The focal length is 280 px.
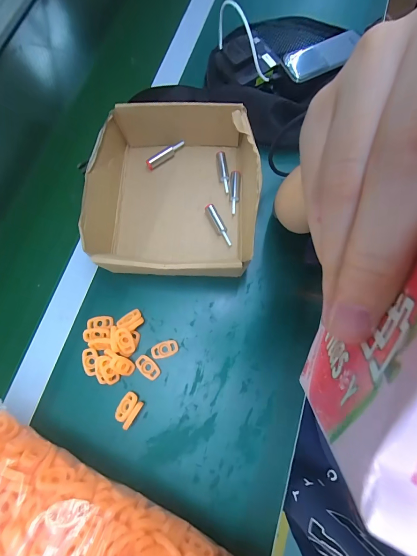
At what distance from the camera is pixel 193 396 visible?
331 mm

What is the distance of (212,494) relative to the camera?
0.985 feet

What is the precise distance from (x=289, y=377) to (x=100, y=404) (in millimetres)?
224

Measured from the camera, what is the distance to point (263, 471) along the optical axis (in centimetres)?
30.2

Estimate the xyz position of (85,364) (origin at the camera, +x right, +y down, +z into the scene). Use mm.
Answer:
(-149, 105, 339)

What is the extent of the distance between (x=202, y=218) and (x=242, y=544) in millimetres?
372

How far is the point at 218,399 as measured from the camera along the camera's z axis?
33.1 cm

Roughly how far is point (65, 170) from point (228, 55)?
59.77 inches

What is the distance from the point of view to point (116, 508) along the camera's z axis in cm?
25.0

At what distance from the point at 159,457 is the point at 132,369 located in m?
0.101

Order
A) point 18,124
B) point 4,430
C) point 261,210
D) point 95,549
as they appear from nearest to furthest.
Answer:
point 95,549 → point 4,430 → point 261,210 → point 18,124

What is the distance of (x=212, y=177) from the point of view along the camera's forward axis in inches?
15.97

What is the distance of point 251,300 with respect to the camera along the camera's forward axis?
1.188 feet

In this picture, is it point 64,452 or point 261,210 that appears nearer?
point 64,452

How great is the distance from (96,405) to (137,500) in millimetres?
108

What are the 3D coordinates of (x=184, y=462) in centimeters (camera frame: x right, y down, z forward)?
(-2.6, 20.7, 31.2)

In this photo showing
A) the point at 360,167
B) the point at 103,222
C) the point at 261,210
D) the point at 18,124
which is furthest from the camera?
the point at 18,124

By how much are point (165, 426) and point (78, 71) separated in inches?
61.45

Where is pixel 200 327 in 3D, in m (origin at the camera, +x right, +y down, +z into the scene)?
(-0.010, 0.063, 0.354)

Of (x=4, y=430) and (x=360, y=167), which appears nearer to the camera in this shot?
(x=360, y=167)

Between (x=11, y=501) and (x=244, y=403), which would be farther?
(x=244, y=403)

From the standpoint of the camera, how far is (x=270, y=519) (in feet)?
0.937

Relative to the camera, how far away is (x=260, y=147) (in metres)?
0.404
